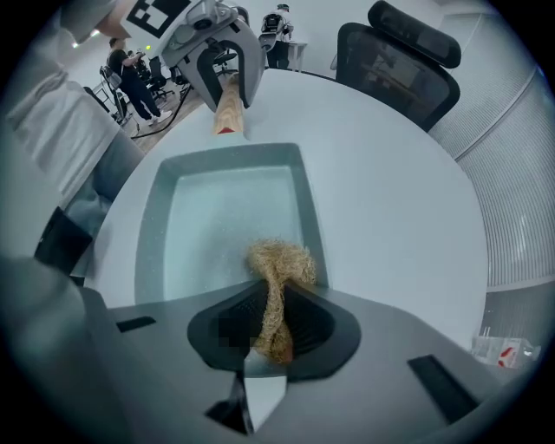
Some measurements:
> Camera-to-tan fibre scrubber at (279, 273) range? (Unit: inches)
roughly 4.3 inches
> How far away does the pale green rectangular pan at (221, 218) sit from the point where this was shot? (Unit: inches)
roughly 4.9 inches
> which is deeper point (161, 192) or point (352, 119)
point (352, 119)
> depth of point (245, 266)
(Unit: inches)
roughly 4.7 inches
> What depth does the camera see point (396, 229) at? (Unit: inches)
roughly 5.1 inches
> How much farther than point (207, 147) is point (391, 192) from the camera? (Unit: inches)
roughly 1.3 inches
